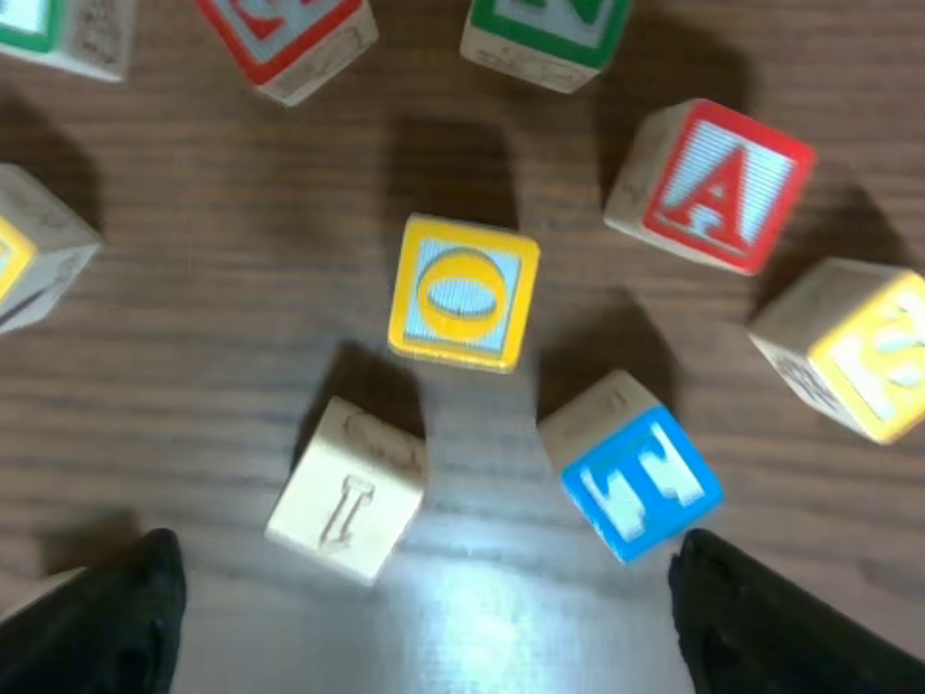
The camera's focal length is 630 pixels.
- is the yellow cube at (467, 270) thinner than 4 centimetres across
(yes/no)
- Yes.
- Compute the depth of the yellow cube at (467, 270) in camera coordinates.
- 13.6 centimetres.
